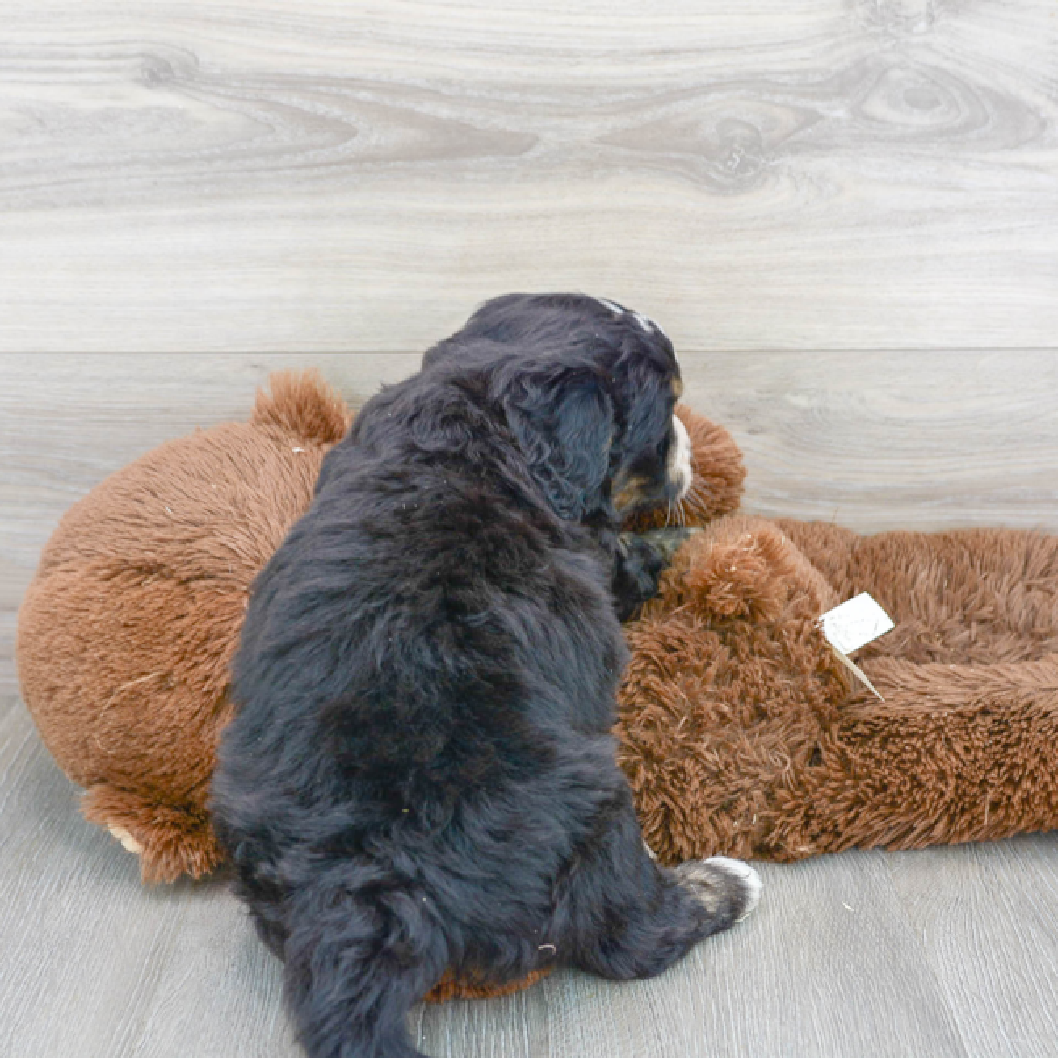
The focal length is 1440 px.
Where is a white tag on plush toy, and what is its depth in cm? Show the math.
Position in the image: (855, 632)
Endpoints: (855, 598), (874, 696)
Span in pixels = √((874 − 855)² + (696 − 598)²) = 100 px
True span ≈ 5.0 cm
Depth = focal length × true span / span in pixels = 1440 × 5.0 / 100 = 72.0 cm
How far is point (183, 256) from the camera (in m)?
0.761
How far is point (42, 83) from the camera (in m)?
0.738
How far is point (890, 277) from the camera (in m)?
0.757
